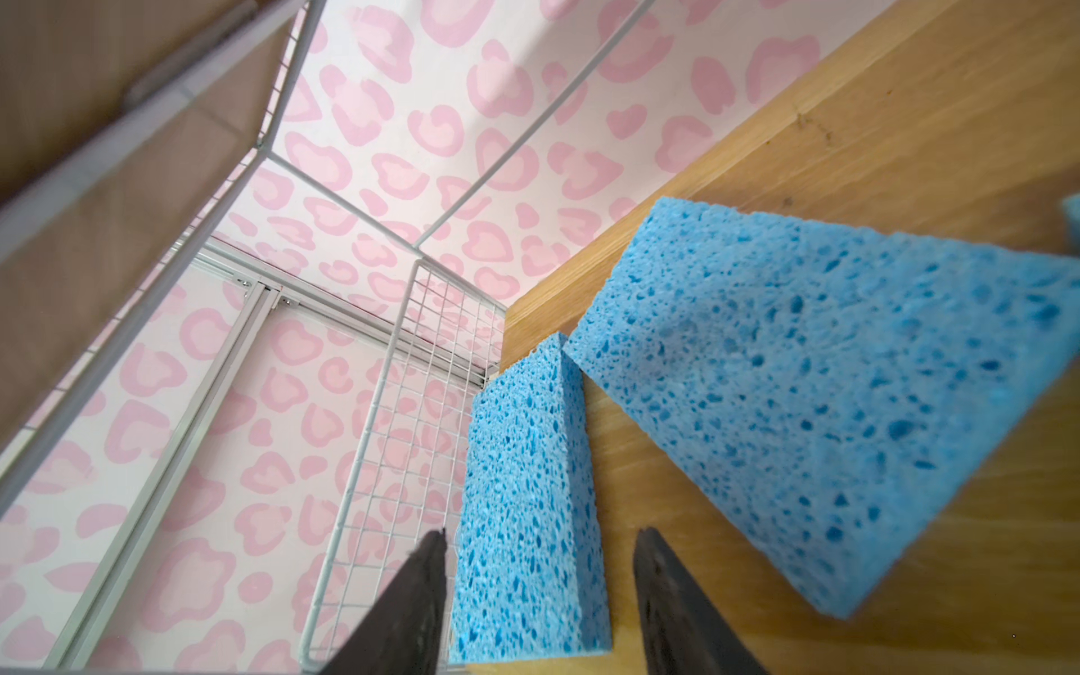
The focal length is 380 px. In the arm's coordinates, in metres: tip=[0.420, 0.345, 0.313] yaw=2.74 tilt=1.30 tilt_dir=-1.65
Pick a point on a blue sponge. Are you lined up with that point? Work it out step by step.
Blue sponge: at (827, 361)
Going straight down, the gripper lands at: (638, 578)
Error right in the picture ≈ 0.069 m
Error up in the picture ≈ 0.039 m
Picture right, in the arm's axes = (cos(yaw), sin(yaw)) = (cos(2.74), sin(2.74)) = (-0.920, 0.391)
Picture up, in the arm's axes = (-sin(yaw), cos(yaw)) = (-0.391, -0.920)
Move = error right · picture right + error up · picture up = 0.069 · (-0.920, 0.391) + 0.039 · (-0.391, -0.920) = (-0.079, -0.009) m
New position = tip + move = (0.420, 0.345) + (-0.079, -0.009) = (0.341, 0.336) m
Distance to move = √((-0.079)² + (-0.009)²) = 0.080 m
Lined up (within 0.02 m)? 0.080 ≥ 0.02, so no
